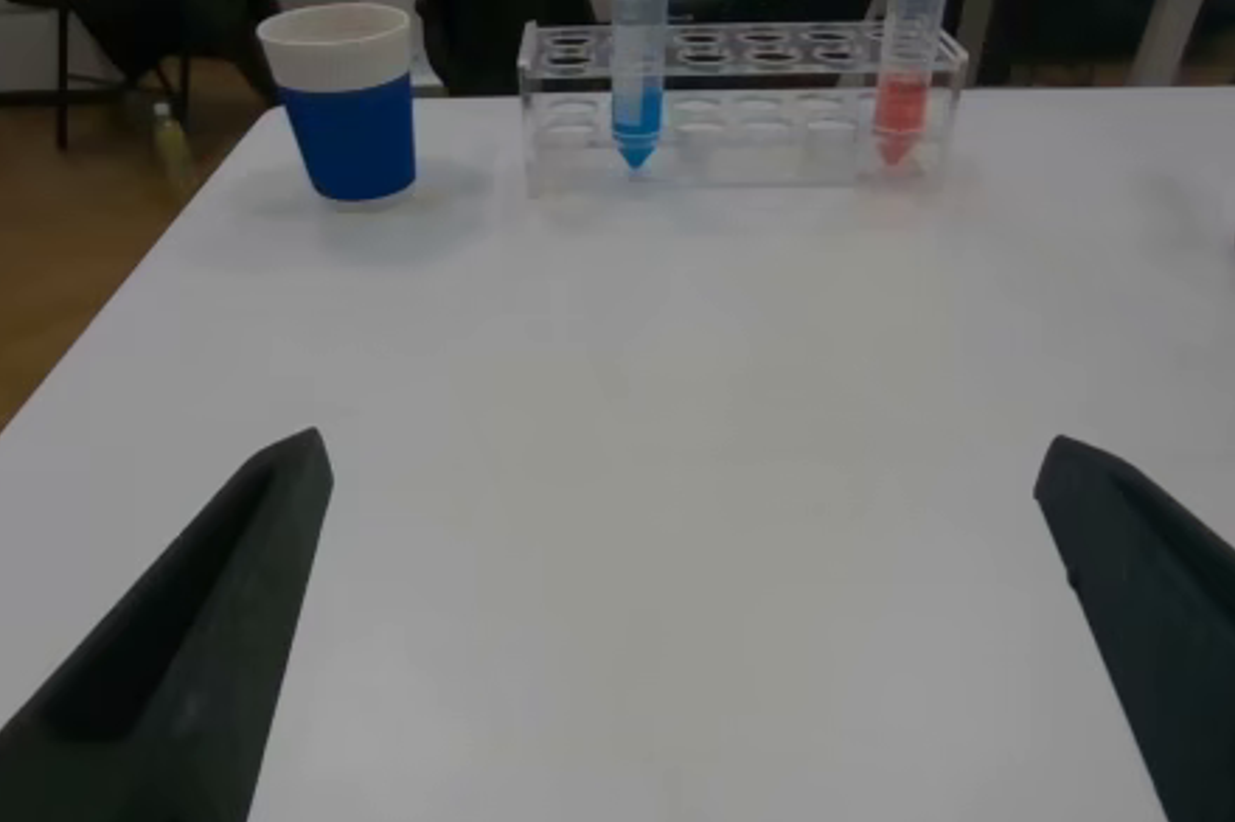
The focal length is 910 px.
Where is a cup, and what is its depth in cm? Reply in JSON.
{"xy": [338, 119], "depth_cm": 46.5}
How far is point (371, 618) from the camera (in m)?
0.288
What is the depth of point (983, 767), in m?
0.247
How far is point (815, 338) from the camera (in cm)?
40.2
